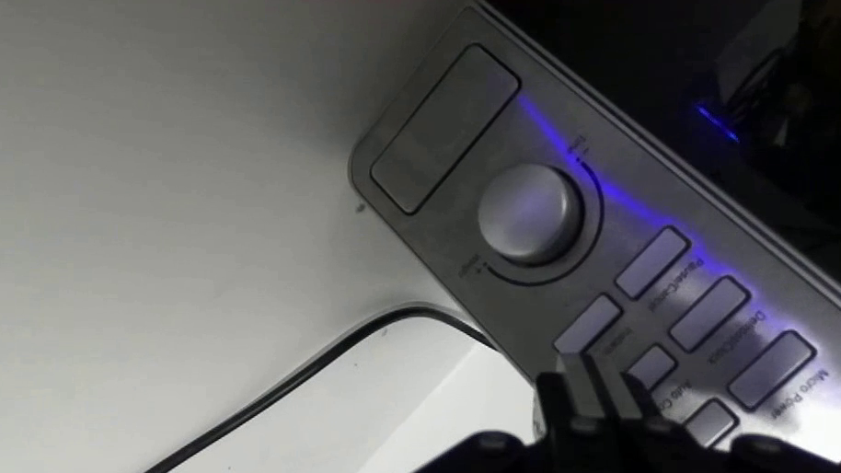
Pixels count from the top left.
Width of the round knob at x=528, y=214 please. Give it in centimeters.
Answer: Somewhere near 3.4 cm.
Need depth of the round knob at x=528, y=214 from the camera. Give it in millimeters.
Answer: Roughly 194 mm.
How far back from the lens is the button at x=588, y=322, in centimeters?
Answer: The camera is 19.2 cm from the button at x=588, y=322.
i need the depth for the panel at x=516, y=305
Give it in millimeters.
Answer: Looks like 203 mm.
